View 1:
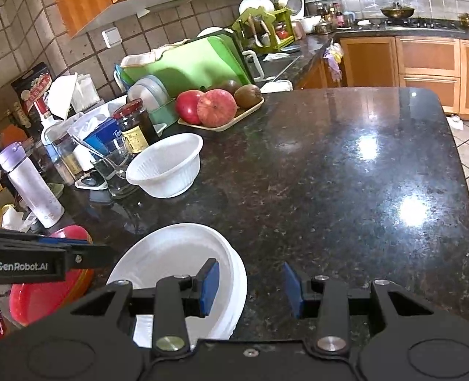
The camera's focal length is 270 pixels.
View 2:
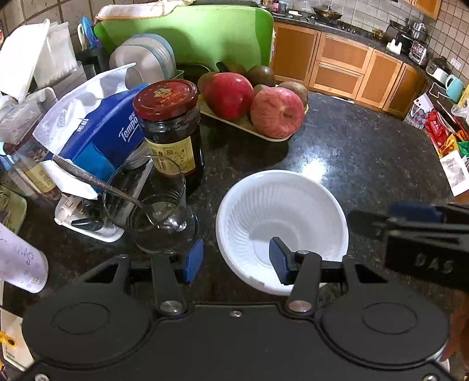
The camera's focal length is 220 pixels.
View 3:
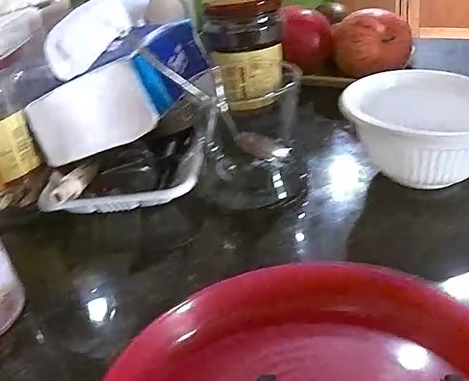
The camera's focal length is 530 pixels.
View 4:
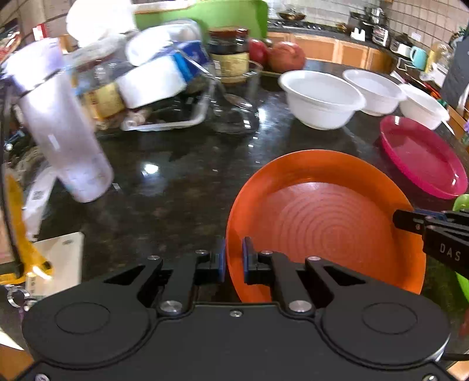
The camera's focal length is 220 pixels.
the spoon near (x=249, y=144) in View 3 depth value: 14.7 inches
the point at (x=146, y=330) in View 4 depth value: 1.8 inches
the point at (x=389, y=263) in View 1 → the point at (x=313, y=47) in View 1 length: 72.1 inches
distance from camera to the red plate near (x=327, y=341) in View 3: 9.6 inches
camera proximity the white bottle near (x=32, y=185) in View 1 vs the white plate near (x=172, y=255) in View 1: The white plate
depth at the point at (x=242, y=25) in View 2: 12.8 inches
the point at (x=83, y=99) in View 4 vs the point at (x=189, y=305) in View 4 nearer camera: The point at (x=189, y=305) in View 4
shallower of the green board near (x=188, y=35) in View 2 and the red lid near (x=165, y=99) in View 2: The red lid
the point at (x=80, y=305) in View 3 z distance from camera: 12.4 inches
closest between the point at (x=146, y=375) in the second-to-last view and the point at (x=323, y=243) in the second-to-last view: The point at (x=146, y=375) in the second-to-last view
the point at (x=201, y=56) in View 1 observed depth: 25.2 inches
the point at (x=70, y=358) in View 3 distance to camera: 11.0 inches
